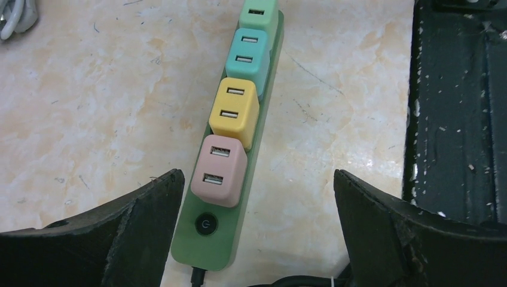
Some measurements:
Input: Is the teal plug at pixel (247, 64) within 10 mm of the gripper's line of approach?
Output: no
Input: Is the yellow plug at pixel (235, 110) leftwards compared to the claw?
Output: yes
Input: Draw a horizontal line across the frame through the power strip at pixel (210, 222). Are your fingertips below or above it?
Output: above
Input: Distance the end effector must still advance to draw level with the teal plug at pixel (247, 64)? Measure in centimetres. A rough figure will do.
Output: about 8 cm
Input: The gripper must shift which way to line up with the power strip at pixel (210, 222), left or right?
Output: left
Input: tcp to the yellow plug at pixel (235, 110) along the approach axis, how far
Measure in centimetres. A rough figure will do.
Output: about 5 cm
